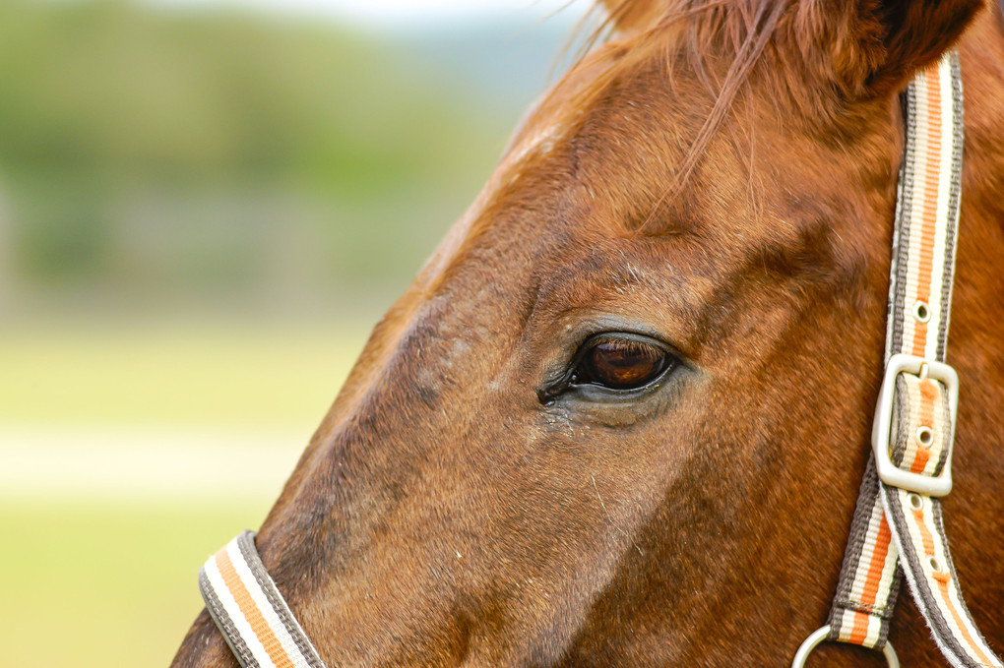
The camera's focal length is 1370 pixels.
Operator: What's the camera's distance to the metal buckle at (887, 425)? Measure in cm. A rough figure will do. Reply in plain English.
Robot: The estimated depth of the metal buckle at (887, 425) from the camera is 52 cm.
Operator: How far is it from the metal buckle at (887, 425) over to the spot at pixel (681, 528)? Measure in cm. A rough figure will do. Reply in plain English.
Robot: Going straight from the metal buckle at (887, 425) to the spot at pixel (681, 528) covers 9 cm.
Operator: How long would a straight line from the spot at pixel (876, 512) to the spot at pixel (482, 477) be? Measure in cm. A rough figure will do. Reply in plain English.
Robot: Straight-line distance, the spot at pixel (876, 512) to the spot at pixel (482, 477): 15 cm.
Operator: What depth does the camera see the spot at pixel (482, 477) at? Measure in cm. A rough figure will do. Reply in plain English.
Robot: The spot at pixel (482, 477) sits 52 cm from the camera.
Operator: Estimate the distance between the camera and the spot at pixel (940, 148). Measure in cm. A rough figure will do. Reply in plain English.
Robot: Relative to the camera, the spot at pixel (940, 148) sits at a depth of 53 cm.
